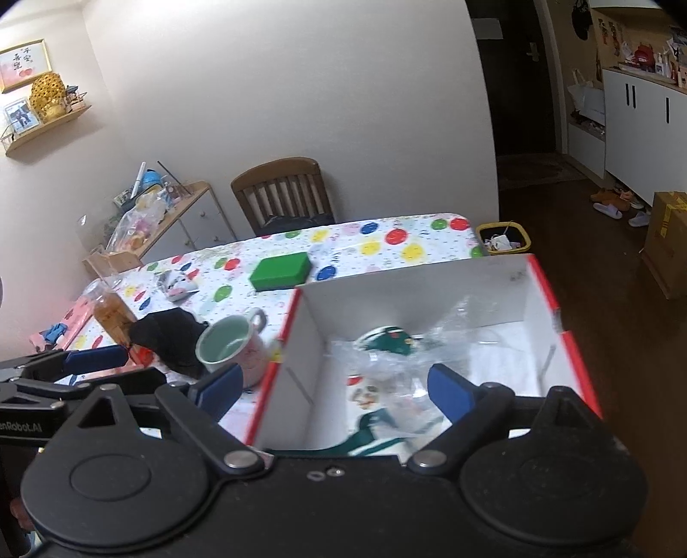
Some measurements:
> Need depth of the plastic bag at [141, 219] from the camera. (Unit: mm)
That's 985 mm.
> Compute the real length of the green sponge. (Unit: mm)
Around 114 mm, longest side.
